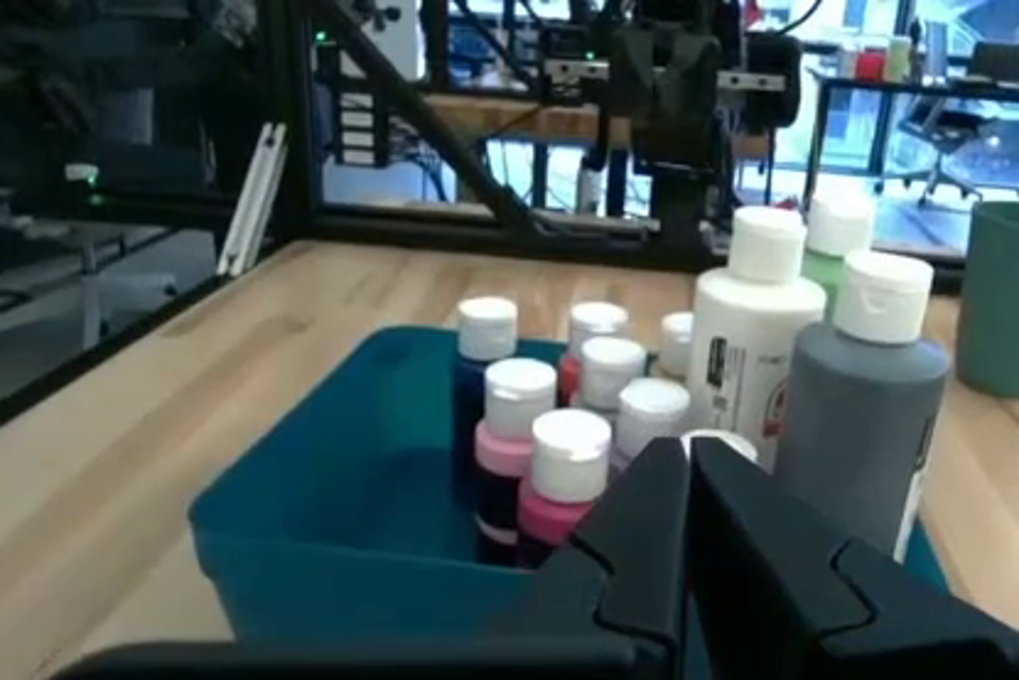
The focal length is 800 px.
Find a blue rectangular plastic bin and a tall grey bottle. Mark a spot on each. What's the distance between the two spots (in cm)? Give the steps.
Blue rectangular plastic bin: pixel (283, 565), depth ~ 25.2 cm
Tall grey bottle: pixel (867, 371), depth ~ 24.2 cm
Gap across the image ~ 19.2 cm
Depth gap = 25.2 - 24.2 = 1.0 cm
Total distance = sqrt(gap across the image**2 + depth gap**2) = sqrt(19.2**2 + 1.0**2) = 19.2 cm
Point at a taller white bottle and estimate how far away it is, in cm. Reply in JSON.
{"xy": [759, 300], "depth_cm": 28.7}
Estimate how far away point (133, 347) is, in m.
0.529
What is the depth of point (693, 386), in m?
0.314
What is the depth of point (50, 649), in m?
0.288
